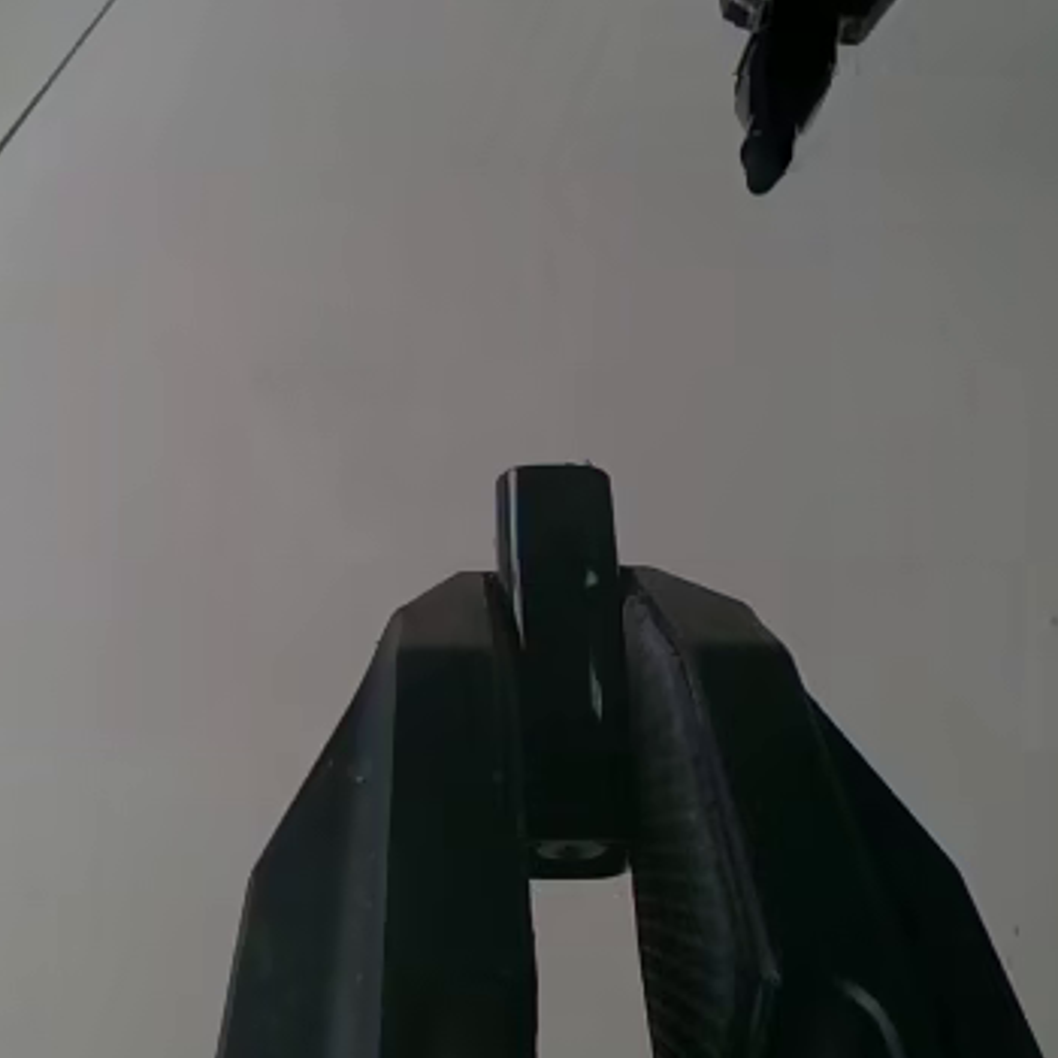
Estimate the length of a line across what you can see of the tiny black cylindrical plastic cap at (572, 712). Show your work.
Physical size ~ 3.4 cm
Edges: (548, 467), (589, 876)
Size in pixels = sqrt((589 - 548)**2 + (876 - 467)**2) = 411 px
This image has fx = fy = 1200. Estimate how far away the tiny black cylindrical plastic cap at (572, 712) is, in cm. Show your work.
Depth = focal length * physical size / size in pixels = 1200 * 3.4 / 411 = 9.9 cm
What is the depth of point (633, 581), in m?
0.092
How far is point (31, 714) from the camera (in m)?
0.189
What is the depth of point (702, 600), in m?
0.085
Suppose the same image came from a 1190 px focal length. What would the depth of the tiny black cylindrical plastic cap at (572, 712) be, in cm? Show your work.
Depth = focal length * physical size / size in pixels = 1190 * 3.4 / 411 = 9.8 cm
